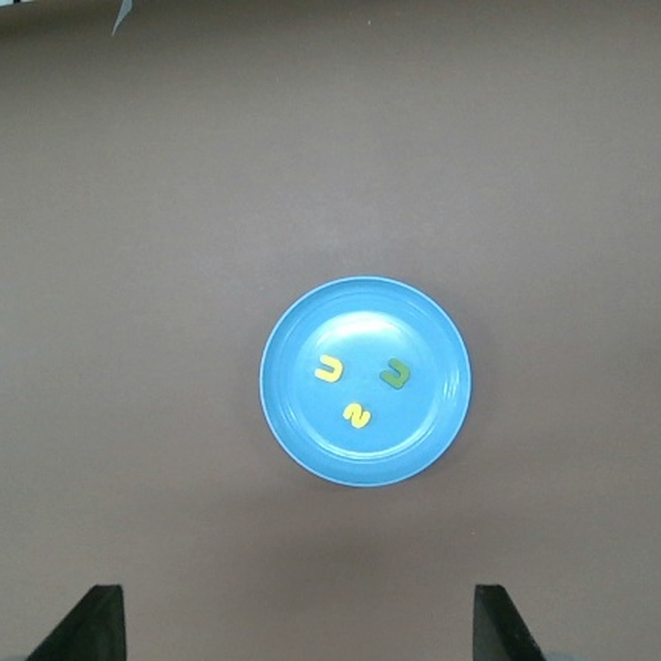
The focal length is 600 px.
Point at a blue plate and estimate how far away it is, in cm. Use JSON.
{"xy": [366, 360], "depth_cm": 57.3}
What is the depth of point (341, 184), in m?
0.57
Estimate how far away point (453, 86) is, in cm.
56.1
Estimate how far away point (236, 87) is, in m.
0.57
